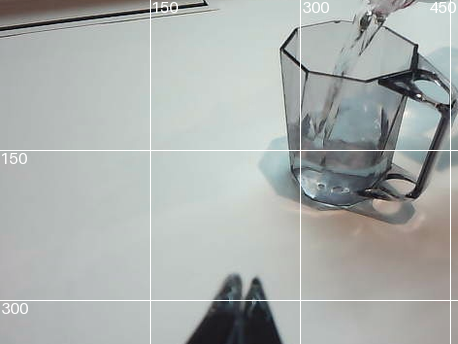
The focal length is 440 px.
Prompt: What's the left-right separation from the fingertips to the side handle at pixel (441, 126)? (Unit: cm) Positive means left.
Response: -9.1

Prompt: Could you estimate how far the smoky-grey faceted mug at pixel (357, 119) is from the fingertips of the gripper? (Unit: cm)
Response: 16.8

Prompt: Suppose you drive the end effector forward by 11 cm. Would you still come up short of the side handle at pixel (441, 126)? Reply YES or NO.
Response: YES.

